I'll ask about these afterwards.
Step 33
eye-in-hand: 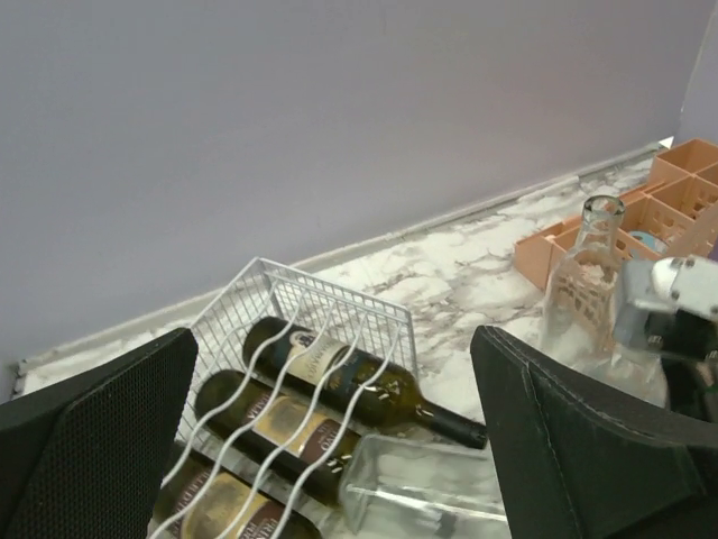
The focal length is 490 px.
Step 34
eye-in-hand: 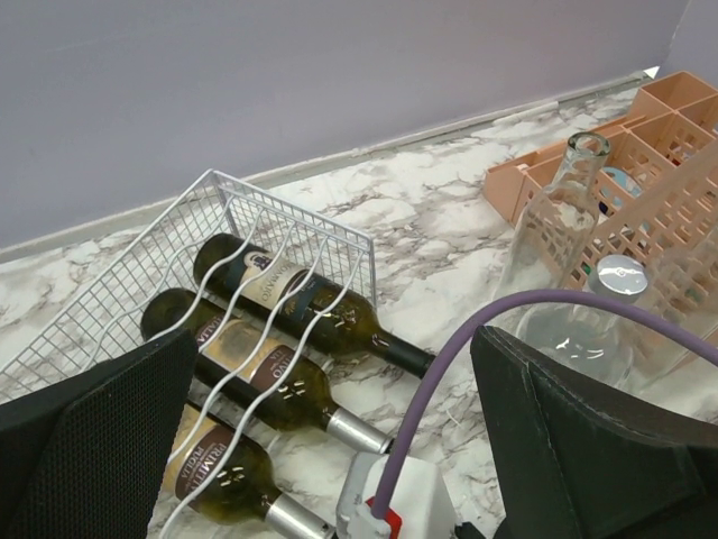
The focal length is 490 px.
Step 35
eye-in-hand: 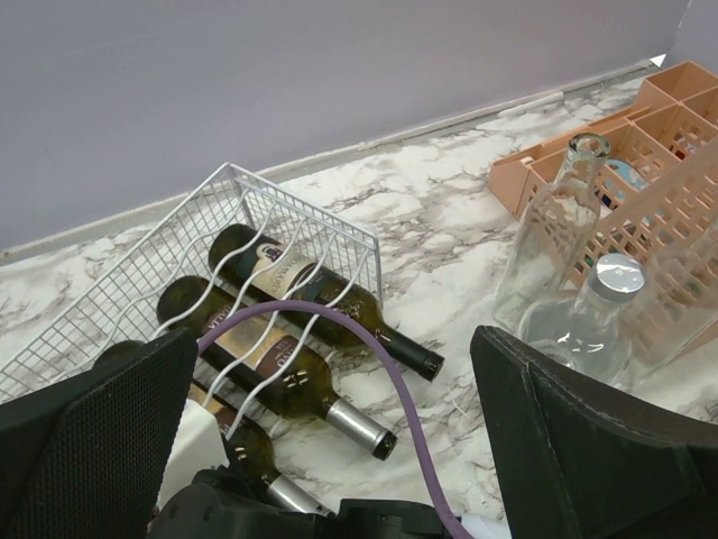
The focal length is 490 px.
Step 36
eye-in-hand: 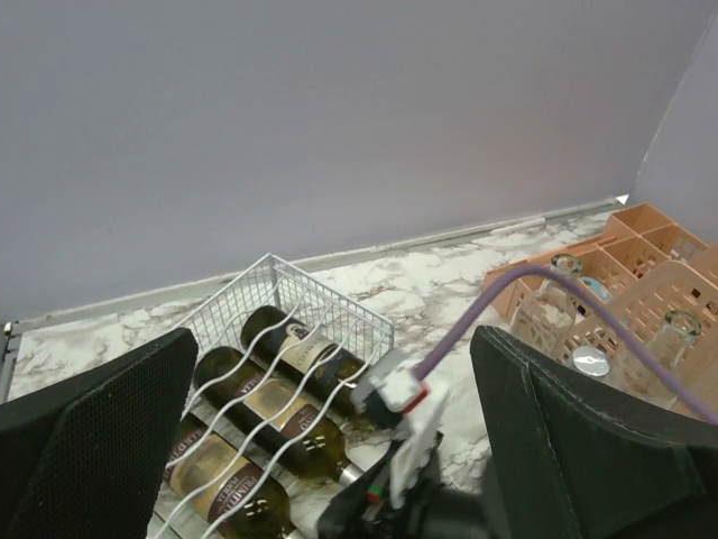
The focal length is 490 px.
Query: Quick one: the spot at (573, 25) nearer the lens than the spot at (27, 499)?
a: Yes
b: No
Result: b
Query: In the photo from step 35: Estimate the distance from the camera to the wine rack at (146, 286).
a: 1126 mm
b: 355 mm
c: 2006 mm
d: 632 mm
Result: d
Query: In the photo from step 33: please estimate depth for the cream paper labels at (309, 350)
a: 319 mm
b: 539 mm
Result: b
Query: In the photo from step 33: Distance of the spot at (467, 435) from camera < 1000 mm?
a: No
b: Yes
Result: b
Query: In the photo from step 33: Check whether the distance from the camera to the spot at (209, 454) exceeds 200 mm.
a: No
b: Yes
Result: b
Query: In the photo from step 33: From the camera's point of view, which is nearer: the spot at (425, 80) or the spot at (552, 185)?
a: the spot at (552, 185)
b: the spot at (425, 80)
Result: b
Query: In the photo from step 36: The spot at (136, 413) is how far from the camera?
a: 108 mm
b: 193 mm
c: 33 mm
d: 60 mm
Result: a
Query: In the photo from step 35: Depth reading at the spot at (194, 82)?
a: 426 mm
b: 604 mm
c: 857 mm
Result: b
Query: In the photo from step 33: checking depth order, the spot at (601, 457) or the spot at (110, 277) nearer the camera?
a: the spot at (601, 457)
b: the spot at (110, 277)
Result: a
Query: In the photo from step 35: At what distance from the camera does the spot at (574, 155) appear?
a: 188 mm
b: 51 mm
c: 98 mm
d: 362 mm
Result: d
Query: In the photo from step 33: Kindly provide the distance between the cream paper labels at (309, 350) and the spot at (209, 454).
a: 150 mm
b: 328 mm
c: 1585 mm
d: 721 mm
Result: a
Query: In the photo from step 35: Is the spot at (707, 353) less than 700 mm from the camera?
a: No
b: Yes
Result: b
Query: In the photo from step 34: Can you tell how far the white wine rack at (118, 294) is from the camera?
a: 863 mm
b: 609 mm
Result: b
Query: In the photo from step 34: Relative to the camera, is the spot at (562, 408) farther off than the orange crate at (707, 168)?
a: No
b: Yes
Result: a
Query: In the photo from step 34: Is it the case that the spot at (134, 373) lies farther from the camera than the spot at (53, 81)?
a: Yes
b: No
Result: b
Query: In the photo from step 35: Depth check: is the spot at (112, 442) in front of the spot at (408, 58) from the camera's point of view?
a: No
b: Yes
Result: b
